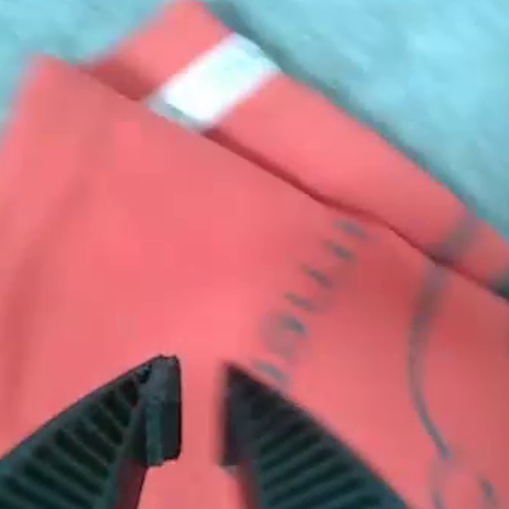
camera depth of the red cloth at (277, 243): 19 cm.
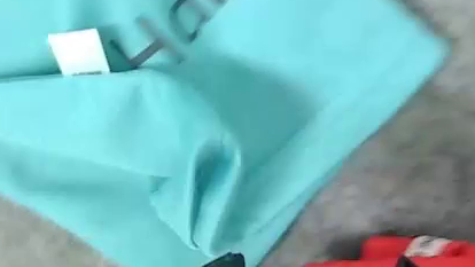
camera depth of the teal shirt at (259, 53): 17 cm.
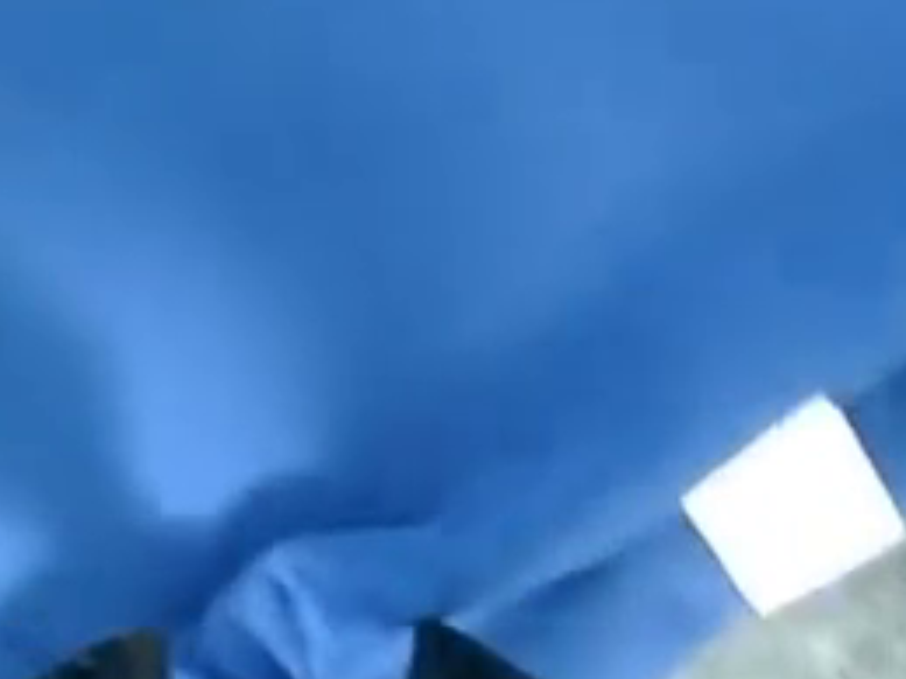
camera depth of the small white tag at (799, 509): 13 cm.
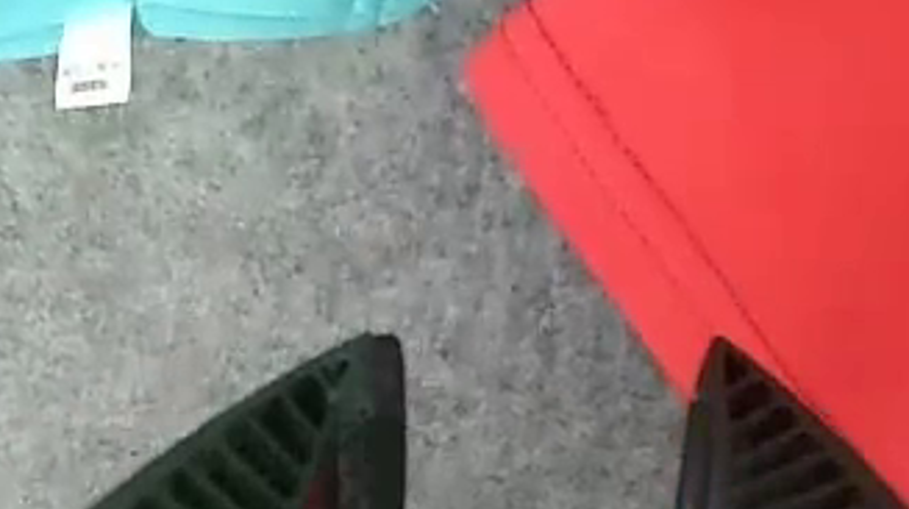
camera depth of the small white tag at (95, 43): 22 cm.
